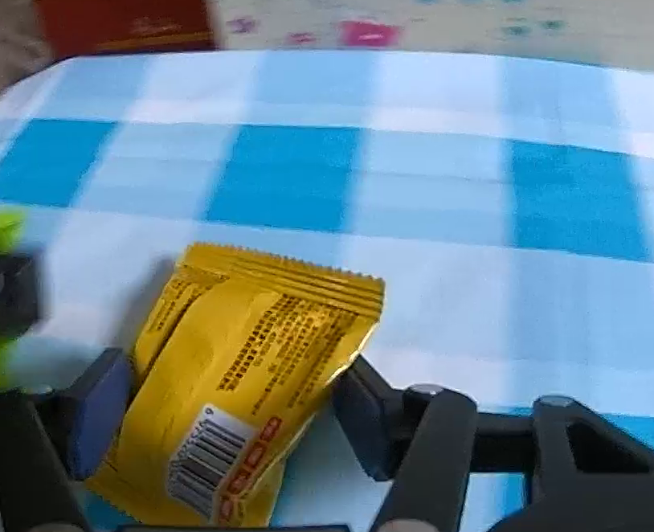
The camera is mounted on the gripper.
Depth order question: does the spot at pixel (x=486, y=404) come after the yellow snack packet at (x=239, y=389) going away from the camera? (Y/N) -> Y.
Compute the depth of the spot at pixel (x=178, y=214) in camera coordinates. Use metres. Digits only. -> 0.212
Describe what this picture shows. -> A shiny yellow packet sits between dark gripper fingers on a checked cloth, with a reddish-brown item and a pale patterned surface in the background.
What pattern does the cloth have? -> The cloth has a blue and white checked pattern.
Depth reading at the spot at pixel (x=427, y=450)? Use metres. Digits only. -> 0.081
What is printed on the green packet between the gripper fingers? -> The packet is yellow, with a barcode and small dark text.
